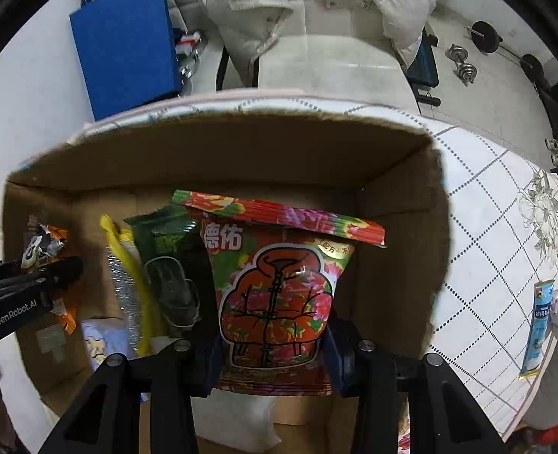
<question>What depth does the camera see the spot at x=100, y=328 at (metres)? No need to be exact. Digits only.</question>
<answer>0.17</answer>
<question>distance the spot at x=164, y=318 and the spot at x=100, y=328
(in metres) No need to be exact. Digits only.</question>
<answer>0.09</answer>
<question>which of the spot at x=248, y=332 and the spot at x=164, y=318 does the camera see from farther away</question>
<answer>spot at x=164, y=318</answer>
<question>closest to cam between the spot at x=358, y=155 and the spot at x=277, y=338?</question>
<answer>spot at x=277, y=338</answer>
